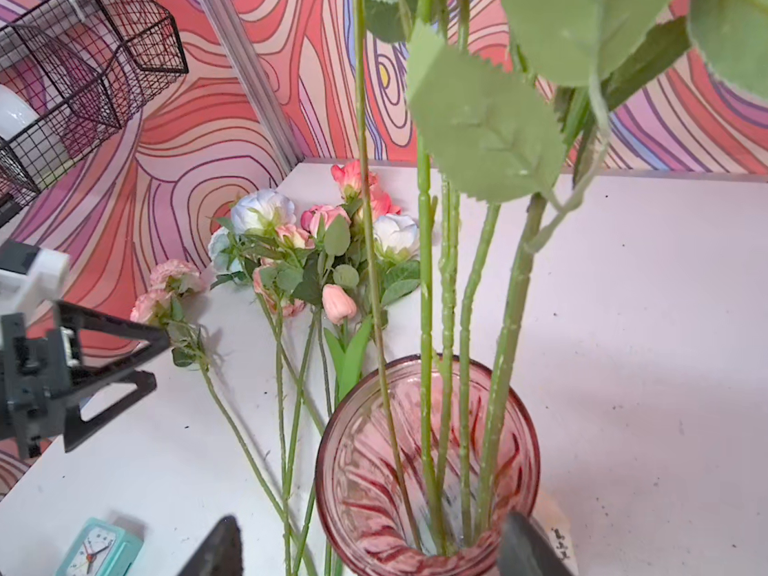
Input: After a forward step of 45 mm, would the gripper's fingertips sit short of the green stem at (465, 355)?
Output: yep
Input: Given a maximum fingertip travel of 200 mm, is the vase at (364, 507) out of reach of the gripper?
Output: nope
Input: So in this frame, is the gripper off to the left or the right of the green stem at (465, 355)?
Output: left
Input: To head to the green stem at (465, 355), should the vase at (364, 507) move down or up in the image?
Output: up
